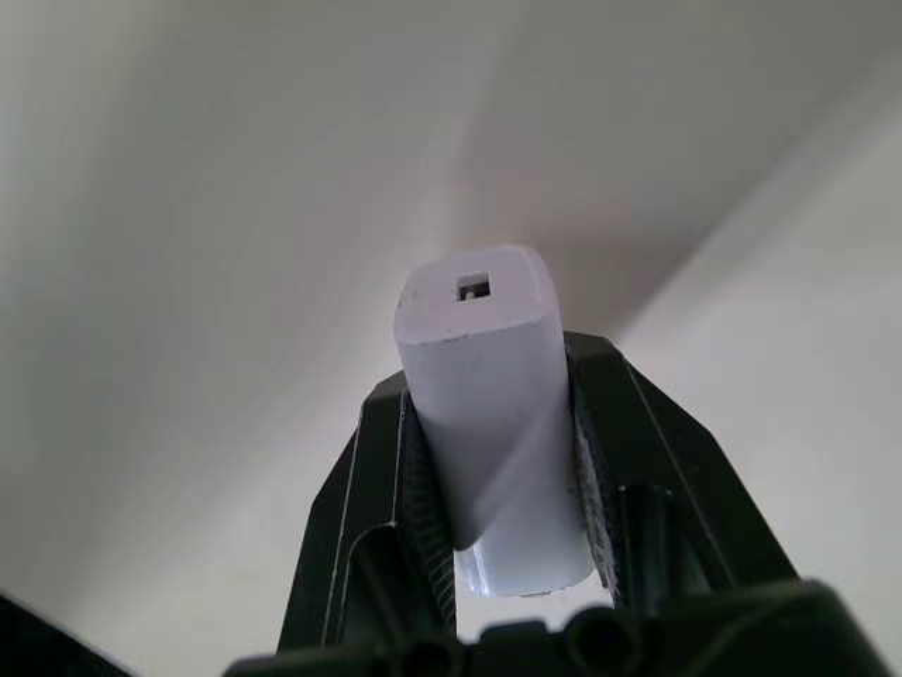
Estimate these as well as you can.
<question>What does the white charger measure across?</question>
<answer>Around 2.0 cm, I'd say.</answer>
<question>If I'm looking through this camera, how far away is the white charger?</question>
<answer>About 7.3 cm from the camera.</answer>
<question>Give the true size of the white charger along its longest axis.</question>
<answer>About 5.3 cm, I think.</answer>
